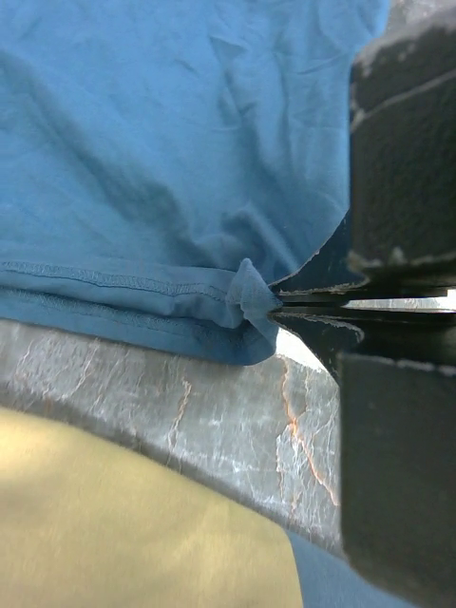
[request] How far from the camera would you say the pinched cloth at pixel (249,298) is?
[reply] 14.6 centimeters.
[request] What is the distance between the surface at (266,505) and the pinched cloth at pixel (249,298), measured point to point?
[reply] 12.4 centimeters.
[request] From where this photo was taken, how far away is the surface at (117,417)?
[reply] 19.5 centimeters.
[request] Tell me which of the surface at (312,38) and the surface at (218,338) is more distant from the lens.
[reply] The surface at (312,38).
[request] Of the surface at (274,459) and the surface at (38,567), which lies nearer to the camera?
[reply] The surface at (38,567).
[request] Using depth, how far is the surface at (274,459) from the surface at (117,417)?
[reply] 8.9 centimeters.
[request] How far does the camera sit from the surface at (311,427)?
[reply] 21.8 centimeters.
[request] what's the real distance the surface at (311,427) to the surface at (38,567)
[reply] 15.6 centimeters.
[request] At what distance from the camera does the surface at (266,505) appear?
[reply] 19.9 centimeters.
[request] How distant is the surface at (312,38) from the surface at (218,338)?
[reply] 27.0 centimeters.
